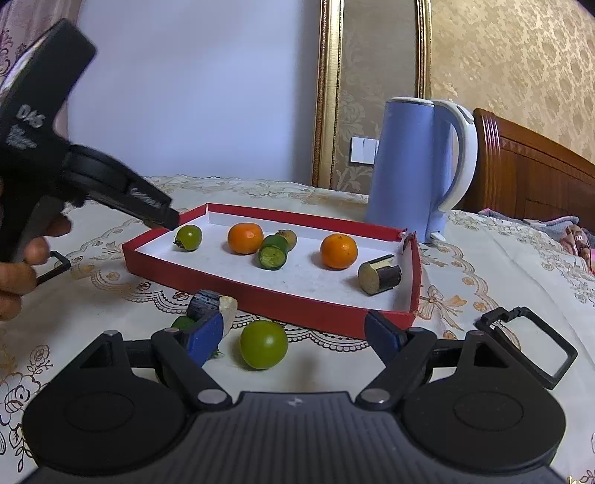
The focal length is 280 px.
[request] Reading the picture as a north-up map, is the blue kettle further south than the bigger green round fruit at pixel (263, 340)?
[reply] No.
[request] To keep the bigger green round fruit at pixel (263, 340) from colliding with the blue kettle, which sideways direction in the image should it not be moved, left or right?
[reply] Right.
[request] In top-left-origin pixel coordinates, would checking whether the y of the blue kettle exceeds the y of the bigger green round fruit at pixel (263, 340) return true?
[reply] No.
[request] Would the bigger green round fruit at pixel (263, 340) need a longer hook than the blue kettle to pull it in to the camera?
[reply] No.
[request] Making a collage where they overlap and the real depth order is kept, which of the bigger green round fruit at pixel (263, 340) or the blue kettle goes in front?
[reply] The bigger green round fruit.
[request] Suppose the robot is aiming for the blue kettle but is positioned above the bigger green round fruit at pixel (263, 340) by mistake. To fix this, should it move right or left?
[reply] Right.
